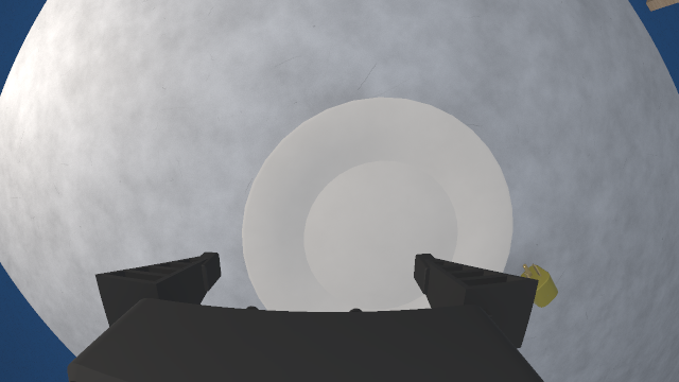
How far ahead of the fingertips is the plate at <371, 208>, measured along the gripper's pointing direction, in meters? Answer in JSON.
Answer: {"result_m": 0.121}
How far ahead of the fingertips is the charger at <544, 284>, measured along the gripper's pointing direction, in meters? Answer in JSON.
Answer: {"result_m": 0.088}
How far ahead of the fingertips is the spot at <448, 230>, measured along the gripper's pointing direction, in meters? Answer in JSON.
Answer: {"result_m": 0.122}
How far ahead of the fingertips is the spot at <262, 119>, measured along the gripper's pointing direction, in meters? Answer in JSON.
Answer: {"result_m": 0.124}
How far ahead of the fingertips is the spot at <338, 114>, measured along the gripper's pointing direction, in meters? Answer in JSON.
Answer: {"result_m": 0.105}
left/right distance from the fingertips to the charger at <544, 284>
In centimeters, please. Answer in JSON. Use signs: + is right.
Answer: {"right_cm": 22.9}
